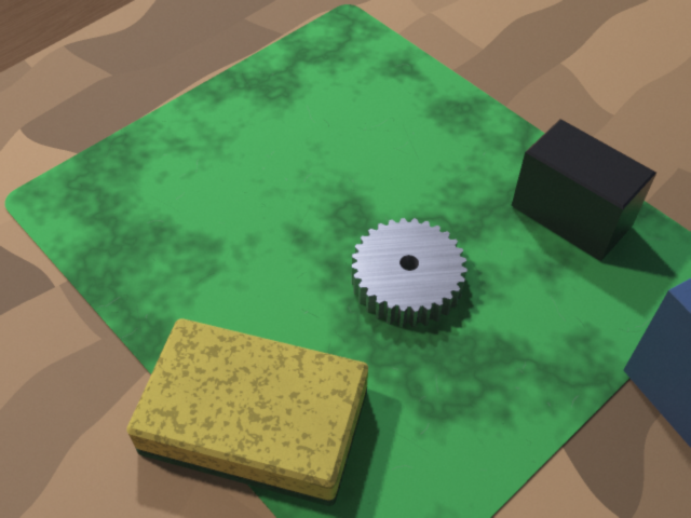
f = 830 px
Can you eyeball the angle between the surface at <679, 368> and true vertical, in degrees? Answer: 0
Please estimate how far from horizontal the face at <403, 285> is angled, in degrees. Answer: 0
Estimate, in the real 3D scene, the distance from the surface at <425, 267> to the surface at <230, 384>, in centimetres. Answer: 11.0
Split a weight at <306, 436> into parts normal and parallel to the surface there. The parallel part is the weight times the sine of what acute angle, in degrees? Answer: 0
